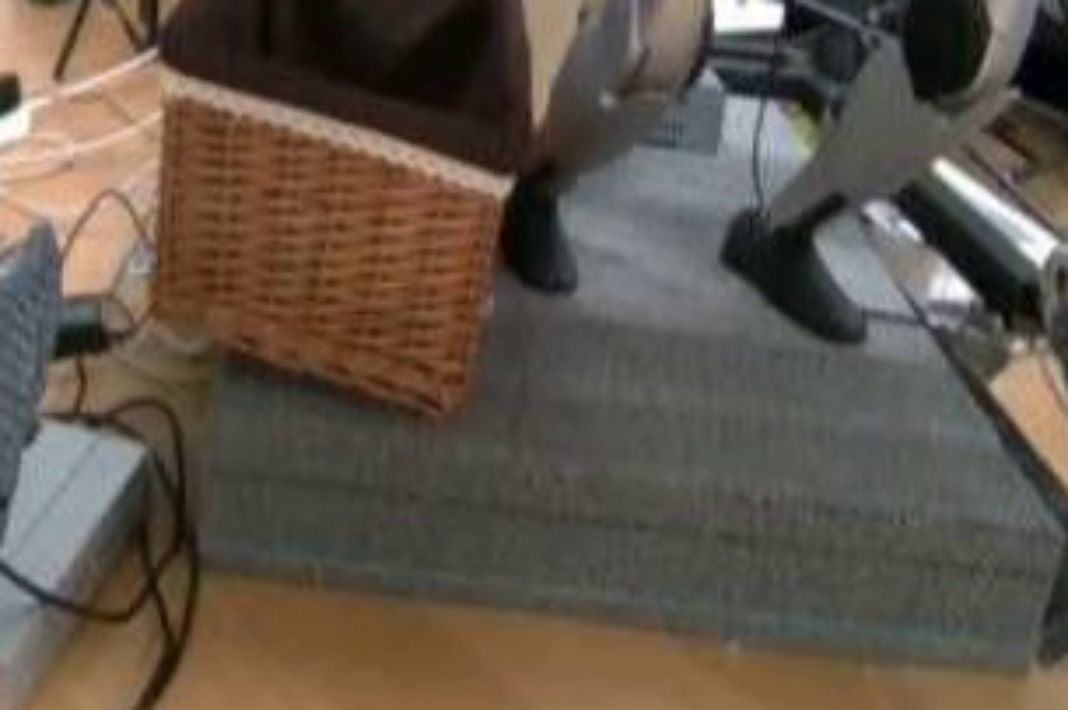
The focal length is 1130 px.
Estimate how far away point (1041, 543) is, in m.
0.973
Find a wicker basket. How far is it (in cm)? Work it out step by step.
Pixel: (323, 246)
Endpoints: (162, 199), (486, 299)
Size in the image = √((486 − 162)² + (299 − 199)²) = 339 px
Physical size ≈ 28.6 cm
Distance from the camera = focal length × physical size / size in the image = 1130 × 28.6 / 339 = 95.3 cm
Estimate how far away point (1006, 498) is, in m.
1.005
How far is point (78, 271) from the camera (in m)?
1.396
